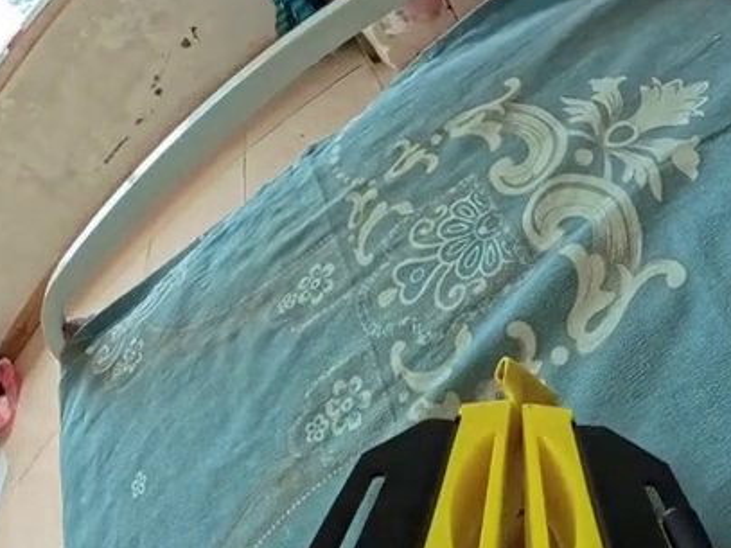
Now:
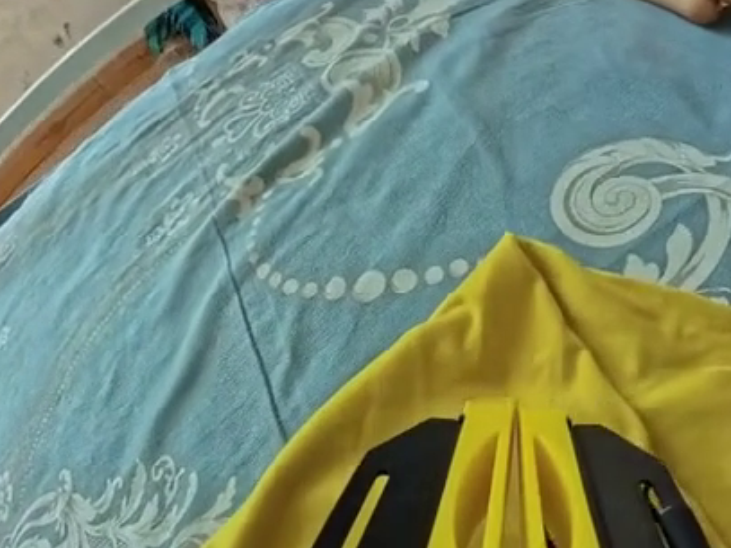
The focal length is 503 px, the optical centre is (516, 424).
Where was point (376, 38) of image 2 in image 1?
[591, 158]
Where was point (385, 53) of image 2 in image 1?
[611, 193]
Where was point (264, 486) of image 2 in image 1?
out of view
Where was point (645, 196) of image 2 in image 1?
out of view
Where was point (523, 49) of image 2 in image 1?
out of view
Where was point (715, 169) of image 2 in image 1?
out of view
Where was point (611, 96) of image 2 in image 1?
out of view
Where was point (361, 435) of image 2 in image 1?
out of view
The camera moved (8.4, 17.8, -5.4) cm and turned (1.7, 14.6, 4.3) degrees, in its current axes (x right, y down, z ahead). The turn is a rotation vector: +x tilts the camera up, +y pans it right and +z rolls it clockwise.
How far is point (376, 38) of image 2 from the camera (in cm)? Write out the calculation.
Same point in image 1: (591, 158)
Lens distortion: too large to triangulate
Depth: about 36.3 cm
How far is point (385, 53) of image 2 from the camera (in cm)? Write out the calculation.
Same point in image 1: (611, 193)
Lens distortion: too large to triangulate
Depth: about 35.2 cm
